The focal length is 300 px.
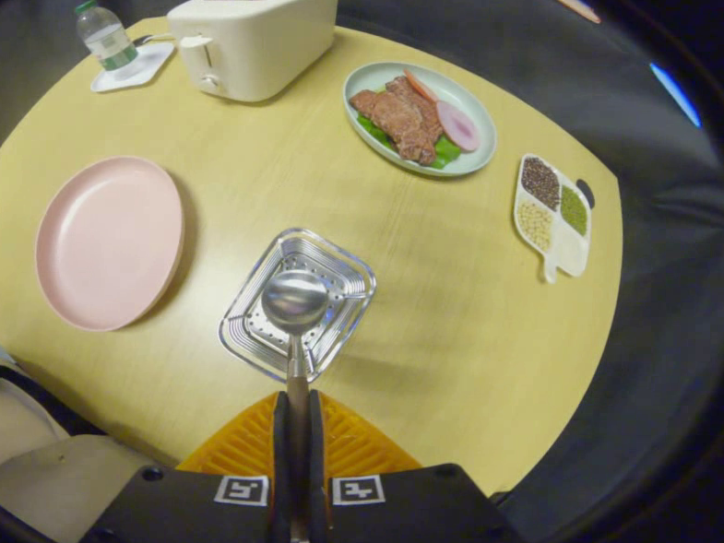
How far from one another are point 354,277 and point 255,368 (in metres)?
0.143

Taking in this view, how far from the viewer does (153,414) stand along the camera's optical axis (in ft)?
0.802

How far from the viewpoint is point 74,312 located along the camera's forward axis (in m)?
0.216

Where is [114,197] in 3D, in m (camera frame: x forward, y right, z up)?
(0.250, -0.276, 0.102)

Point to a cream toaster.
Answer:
(253, 40)

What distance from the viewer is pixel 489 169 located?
0.352 metres

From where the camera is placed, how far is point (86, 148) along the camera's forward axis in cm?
25.3

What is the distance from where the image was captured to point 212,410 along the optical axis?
0.262m

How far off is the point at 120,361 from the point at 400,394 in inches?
12.56

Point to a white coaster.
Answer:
(133, 69)

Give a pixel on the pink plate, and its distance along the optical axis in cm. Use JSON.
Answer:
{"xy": [110, 242], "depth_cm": 24.9}

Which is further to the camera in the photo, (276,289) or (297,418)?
(276,289)

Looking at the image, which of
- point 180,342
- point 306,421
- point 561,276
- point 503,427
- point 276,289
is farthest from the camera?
point 561,276

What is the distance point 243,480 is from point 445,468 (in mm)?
57

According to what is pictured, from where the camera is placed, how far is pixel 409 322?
309 millimetres

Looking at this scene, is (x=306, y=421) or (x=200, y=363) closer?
(x=306, y=421)

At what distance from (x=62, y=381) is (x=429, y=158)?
1.789ft

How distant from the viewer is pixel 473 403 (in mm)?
312

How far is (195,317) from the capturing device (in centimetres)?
27.0

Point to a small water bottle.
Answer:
(106,35)

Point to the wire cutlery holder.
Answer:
[343, 270]

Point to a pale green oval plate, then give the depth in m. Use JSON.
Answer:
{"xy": [481, 132], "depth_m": 0.345}

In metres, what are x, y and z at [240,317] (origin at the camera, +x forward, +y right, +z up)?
(0.276, -0.118, -0.052)
